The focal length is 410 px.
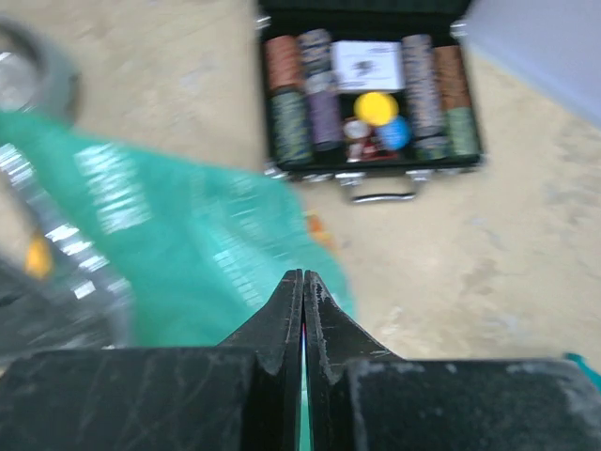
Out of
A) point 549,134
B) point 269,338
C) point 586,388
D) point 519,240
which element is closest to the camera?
point 586,388

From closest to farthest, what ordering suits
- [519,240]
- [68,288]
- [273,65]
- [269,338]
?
[269,338] < [68,288] < [273,65] < [519,240]

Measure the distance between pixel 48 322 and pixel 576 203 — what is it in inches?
27.04

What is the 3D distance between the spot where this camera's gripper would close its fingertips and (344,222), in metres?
0.395

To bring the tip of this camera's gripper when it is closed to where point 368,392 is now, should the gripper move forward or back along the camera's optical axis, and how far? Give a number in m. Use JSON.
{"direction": "back", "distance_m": 0.115}

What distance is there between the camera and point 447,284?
54.3 cm

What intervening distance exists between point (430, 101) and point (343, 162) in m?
0.146

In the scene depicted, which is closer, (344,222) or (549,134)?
(344,222)

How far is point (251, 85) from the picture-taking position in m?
0.553

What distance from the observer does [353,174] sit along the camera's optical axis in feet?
1.679

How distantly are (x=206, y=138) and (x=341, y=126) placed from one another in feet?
0.585

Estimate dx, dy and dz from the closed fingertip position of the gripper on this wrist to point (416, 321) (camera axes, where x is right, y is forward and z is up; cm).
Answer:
(15.0, 37.8, -9.7)

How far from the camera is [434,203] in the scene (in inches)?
22.21

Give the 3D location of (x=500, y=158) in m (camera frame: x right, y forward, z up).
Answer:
(0.295, 0.597, 0.099)

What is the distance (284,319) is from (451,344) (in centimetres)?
49.2

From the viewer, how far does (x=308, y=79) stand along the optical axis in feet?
1.736

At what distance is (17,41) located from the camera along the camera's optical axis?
47.2 cm

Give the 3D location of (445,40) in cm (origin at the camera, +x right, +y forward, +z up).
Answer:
(20.6, 57.5, 26.2)

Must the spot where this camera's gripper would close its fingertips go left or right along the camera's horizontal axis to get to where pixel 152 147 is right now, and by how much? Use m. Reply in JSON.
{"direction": "left", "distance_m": 0.186}

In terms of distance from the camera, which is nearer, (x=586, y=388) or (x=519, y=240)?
(x=586, y=388)

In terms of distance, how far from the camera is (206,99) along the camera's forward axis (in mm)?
539

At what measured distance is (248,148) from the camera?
0.535 metres

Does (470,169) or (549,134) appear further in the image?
(549,134)

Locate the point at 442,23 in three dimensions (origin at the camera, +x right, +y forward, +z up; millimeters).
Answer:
(202, 577, 286)

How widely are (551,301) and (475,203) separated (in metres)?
0.174

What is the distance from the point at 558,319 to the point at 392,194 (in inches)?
11.64

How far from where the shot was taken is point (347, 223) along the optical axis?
53.7 centimetres
